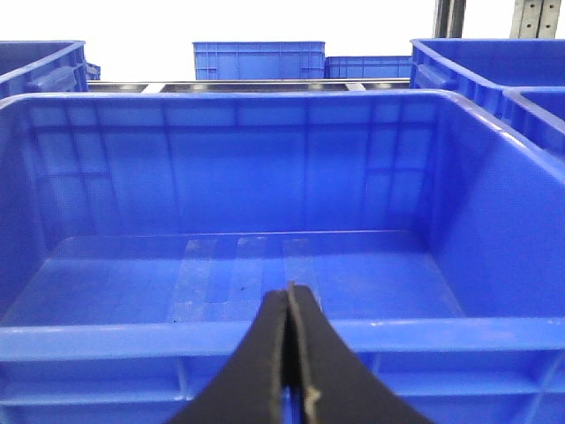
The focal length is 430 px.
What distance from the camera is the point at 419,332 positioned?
0.153 meters

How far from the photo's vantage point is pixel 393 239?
484 millimetres

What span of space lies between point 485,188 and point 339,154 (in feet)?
0.488

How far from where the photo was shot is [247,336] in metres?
0.088

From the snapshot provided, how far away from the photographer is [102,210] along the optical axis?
0.471 metres

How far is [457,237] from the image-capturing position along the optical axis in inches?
15.65

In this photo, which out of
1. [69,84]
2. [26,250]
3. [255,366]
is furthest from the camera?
[69,84]

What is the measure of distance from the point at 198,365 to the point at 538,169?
246mm

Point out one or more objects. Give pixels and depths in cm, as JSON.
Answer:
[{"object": "box", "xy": [203, 338], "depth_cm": 15.4}]

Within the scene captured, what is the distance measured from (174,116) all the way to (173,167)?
5.4cm

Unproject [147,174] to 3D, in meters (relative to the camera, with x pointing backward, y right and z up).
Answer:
(-0.452, -0.137, 0.028)

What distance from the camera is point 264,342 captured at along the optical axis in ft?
0.280

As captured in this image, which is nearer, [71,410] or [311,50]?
[71,410]

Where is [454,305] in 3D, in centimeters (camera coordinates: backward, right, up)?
(-39.4, 15.7, -9.3)

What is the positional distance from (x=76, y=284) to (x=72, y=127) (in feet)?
0.500

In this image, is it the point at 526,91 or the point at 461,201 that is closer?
the point at 461,201

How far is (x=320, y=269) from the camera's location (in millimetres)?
439

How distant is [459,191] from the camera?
39.3 centimetres
